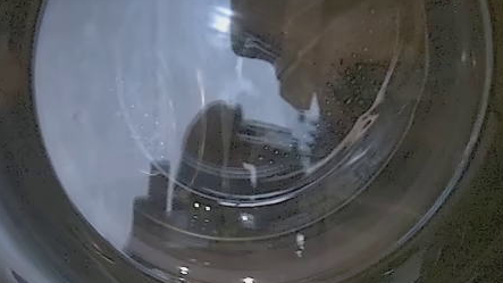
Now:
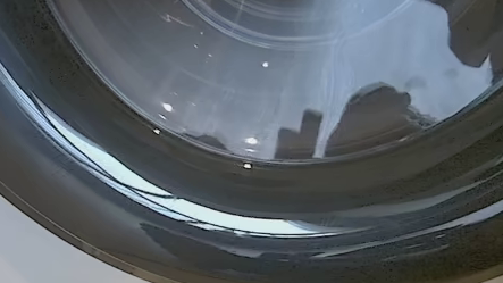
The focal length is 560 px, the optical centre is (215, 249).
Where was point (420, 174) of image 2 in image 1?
out of view
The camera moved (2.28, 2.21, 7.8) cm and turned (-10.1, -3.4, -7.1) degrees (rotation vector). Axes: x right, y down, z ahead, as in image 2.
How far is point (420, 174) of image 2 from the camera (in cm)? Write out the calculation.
Match in image 1: out of view, so can't triangulate
Estimated depth ≈ 33.2 cm
